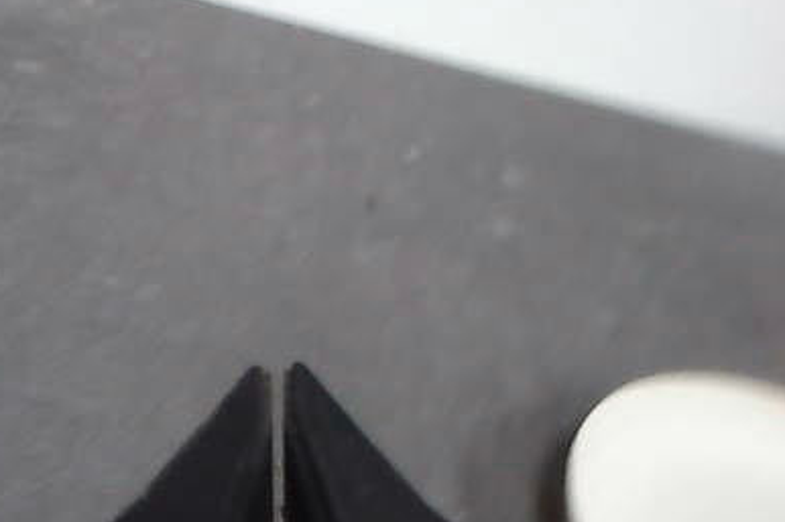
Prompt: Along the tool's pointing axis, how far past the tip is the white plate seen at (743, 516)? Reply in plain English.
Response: In the gripper's forward direction, the gap from the tips to the white plate seen at (743, 516) measures 17.1 centimeters.

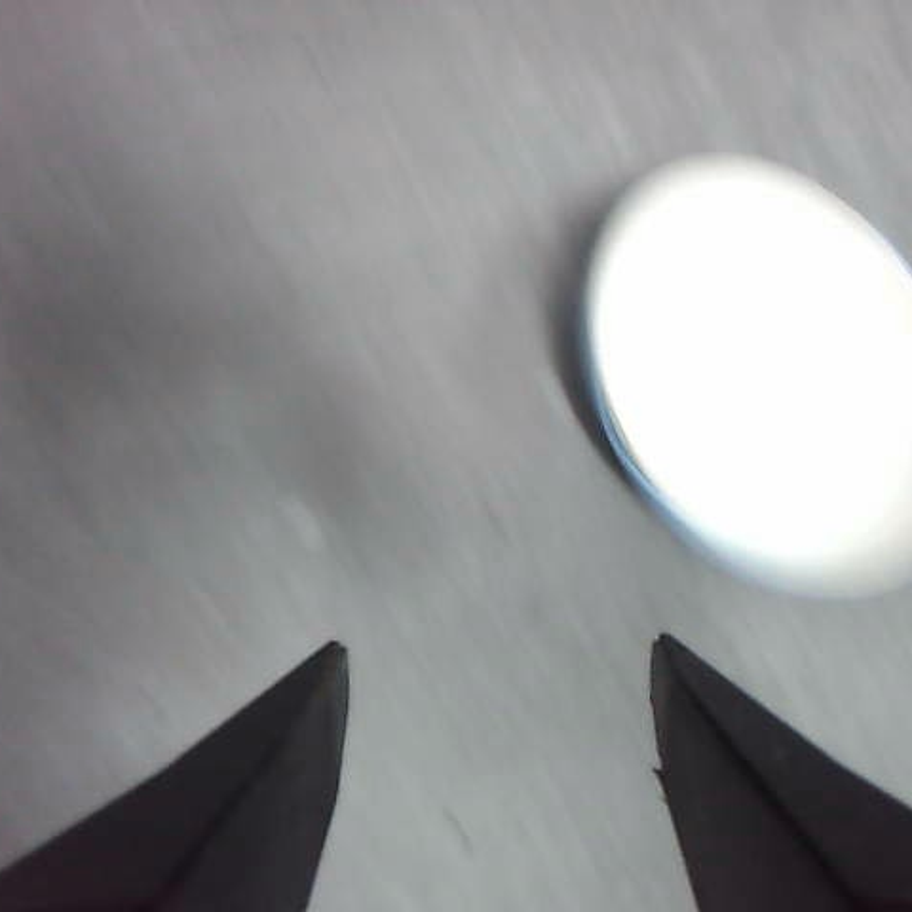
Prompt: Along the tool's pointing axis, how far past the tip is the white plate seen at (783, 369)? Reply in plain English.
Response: In the gripper's forward direction, the gap from the tips to the white plate seen at (783, 369) measures 31.5 centimeters.

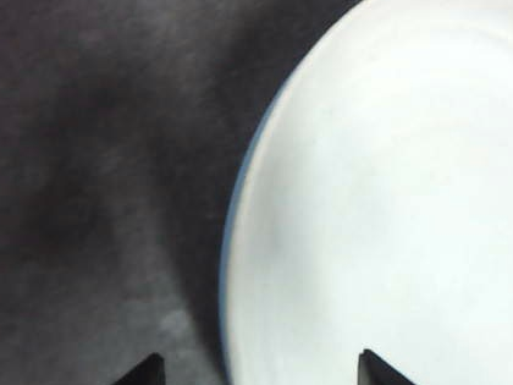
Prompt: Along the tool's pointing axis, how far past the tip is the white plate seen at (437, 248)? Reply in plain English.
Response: In the gripper's forward direction, the gap from the tips to the white plate seen at (437, 248) measures 7.7 centimeters.

